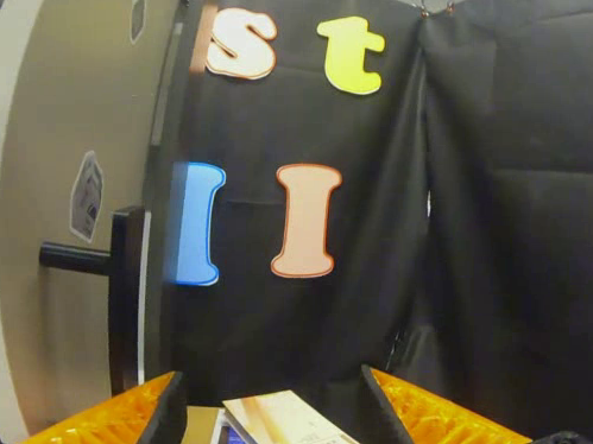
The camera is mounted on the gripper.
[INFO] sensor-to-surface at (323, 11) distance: 939 mm
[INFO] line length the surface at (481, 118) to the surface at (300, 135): 428 mm
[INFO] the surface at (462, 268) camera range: 808 mm
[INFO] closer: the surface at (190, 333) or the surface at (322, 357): The surface at (190, 333)
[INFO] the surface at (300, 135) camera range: 877 mm
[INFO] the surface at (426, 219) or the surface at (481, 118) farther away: The surface at (426, 219)
